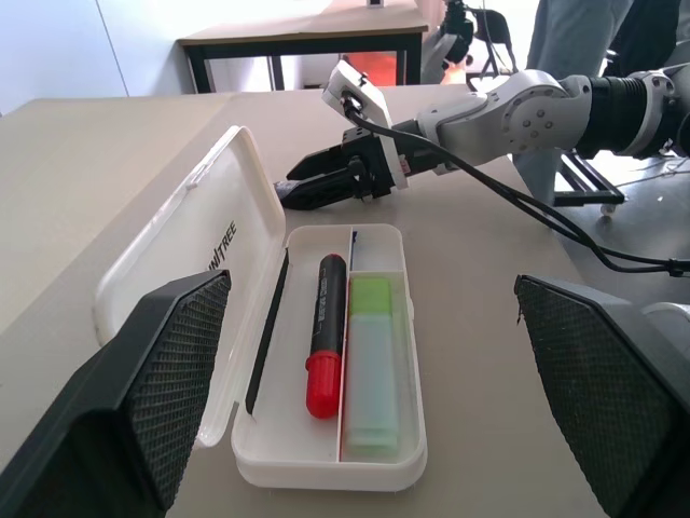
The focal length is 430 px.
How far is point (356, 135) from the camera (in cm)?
36.0
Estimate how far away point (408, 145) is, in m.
0.344
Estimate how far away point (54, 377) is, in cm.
23.4
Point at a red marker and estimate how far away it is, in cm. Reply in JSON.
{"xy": [322, 329], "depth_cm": 23.7}
